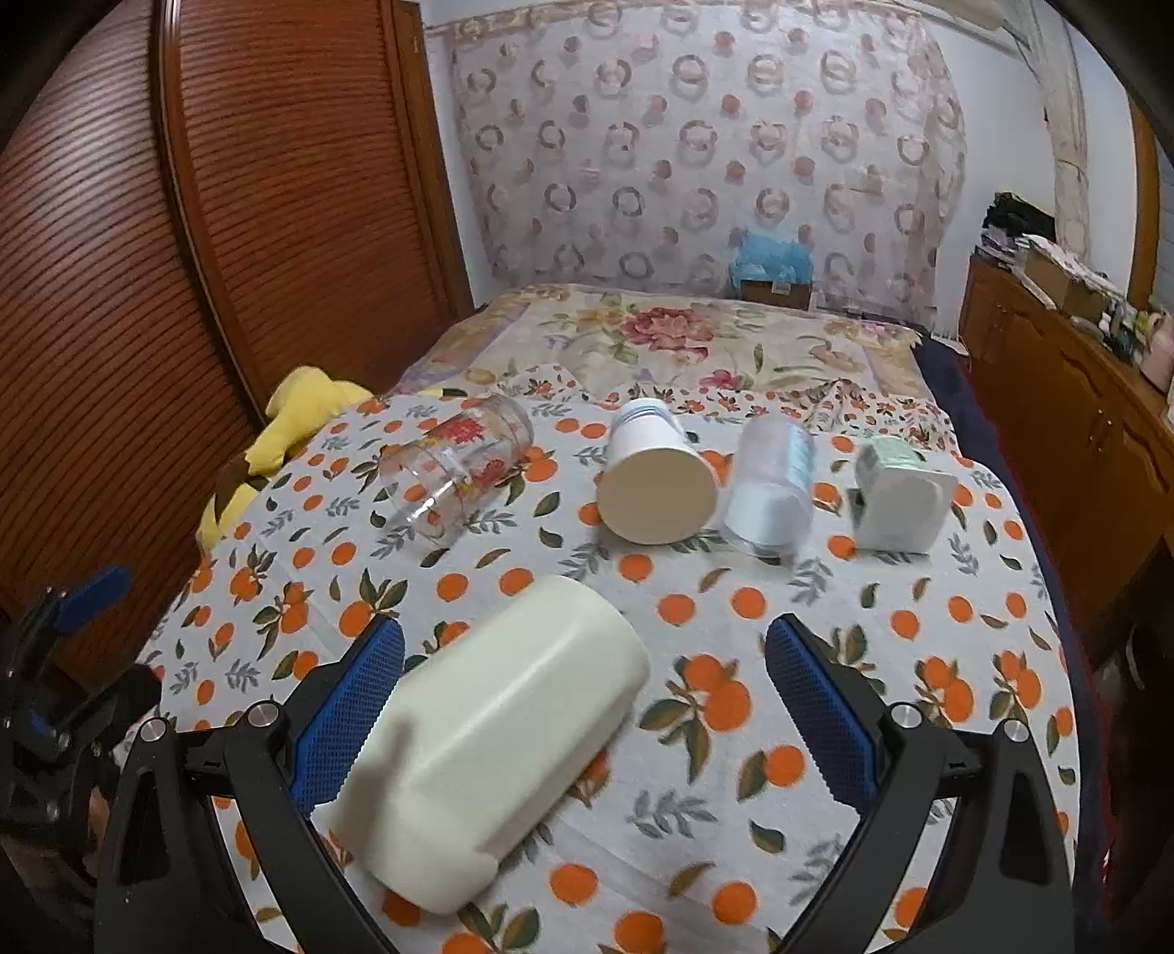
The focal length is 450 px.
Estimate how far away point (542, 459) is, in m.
0.355
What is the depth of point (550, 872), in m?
0.145
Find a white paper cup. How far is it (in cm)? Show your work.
Position in the image: (654, 481)
Edge pixels: (604, 461), (719, 488)
Apparent size = sqrt((719 - 604)**2 + (488 - 461)**2) = 118 px
Physical size ~ 6.7 cm
Depth = focal length * physical size / apparent size = 450 * 6.7 / 118 = 25.6 cm
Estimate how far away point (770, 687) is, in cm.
20.0
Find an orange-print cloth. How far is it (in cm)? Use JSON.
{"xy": [734, 845], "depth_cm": 14.5}
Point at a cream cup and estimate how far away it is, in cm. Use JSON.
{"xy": [498, 742], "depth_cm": 13.5}
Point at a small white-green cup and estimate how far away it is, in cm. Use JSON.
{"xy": [899, 500], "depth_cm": 22.9}
